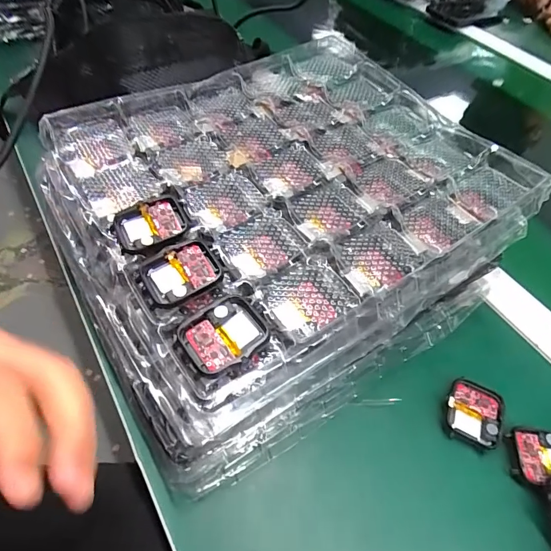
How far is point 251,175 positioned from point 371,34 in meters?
0.730

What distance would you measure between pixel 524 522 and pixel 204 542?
0.648ft

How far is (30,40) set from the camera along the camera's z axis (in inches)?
21.59

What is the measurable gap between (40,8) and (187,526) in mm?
660

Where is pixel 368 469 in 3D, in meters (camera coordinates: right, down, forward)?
(0.063, 0.131, 0.261)

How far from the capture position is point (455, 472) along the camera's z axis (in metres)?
0.258

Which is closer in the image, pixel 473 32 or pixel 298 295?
pixel 298 295

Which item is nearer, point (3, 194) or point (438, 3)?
point (438, 3)

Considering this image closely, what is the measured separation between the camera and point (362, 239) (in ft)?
0.867

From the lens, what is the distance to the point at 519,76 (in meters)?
0.952

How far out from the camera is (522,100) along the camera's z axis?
994mm

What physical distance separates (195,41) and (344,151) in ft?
0.806

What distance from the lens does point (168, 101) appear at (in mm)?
347

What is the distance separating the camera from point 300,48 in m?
0.396

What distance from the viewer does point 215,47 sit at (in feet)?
1.477

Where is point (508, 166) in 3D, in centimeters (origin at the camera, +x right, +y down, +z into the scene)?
(18.5, -8.6, 30.8)

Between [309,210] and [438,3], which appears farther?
[438,3]

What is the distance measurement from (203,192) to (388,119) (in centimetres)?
18.6

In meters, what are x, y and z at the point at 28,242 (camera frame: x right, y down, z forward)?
(-0.775, -0.103, 1.247)

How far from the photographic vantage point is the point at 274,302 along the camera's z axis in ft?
0.765

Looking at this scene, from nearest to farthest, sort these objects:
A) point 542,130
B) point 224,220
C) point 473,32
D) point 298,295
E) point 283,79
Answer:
point 298,295, point 224,220, point 283,79, point 473,32, point 542,130

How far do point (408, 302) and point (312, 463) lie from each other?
0.124m

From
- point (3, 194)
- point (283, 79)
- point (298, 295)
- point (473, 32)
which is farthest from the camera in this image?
point (3, 194)
